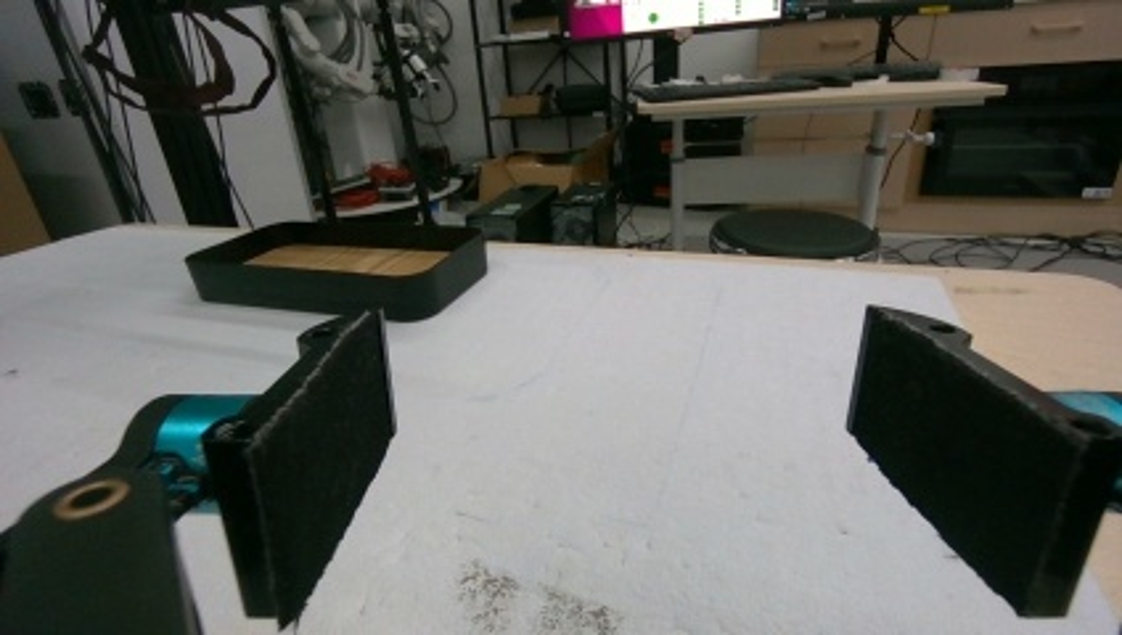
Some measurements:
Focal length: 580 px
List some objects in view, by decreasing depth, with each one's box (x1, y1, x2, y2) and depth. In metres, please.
- cardboard box: [497, 95, 548, 116]; 2.987 m
- cardboard box: [479, 132, 617, 204]; 2.501 m
- wooden drawer cabinet: [759, 19, 934, 74]; 2.073 m
- wooden drawer cabinet: [931, 0, 1122, 66]; 1.844 m
- white desk: [638, 82, 1006, 251]; 1.794 m
- black computer tower: [550, 183, 617, 246]; 1.735 m
- black computer tower: [466, 185, 558, 243]; 1.654 m
- black keyboard: [773, 61, 942, 85]; 1.393 m
- black keyboard: [632, 77, 820, 103]; 1.377 m
- black round stool: [709, 209, 879, 259]; 1.088 m
- black tray: [185, 222, 487, 320]; 0.408 m
- white desk: [0, 228, 1122, 635]; 0.232 m

